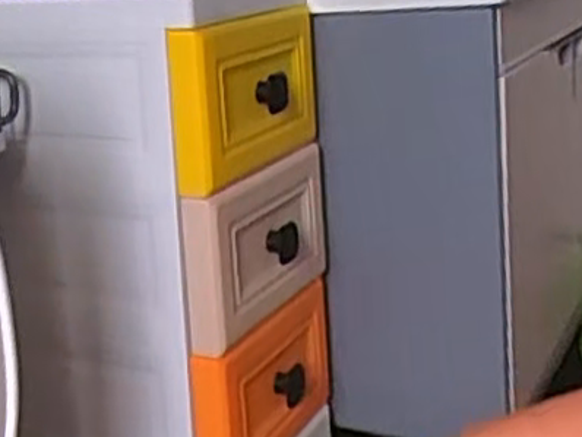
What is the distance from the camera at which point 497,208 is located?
43.96 inches

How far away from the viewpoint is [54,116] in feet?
3.003

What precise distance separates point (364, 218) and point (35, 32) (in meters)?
0.448

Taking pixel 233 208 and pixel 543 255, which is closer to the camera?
pixel 233 208

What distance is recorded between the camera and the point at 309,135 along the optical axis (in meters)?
1.050

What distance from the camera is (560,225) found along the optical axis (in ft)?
5.667

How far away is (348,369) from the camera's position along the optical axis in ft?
3.844

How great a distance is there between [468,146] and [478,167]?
2.9cm

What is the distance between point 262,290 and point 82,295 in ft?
0.569

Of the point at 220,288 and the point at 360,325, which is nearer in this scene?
the point at 220,288

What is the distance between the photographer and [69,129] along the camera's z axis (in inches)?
36.17

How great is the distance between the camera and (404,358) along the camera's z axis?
1.180 metres

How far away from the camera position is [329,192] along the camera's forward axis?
1.134 meters

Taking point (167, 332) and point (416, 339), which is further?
point (416, 339)

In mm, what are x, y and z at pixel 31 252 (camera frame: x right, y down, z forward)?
(-250, 33, 937)

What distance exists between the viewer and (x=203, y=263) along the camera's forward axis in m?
0.886

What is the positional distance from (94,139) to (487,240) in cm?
48.2

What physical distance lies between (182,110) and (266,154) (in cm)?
12.0

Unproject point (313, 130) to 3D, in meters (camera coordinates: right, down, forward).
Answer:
(0.024, -0.095, 1.060)

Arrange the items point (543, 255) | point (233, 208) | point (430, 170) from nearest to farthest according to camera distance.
point (233, 208) → point (430, 170) → point (543, 255)

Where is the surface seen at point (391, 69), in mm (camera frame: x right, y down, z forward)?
(105, -157, 1037)

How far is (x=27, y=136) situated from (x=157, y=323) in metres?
0.221

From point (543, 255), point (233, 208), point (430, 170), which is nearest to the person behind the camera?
point (233, 208)
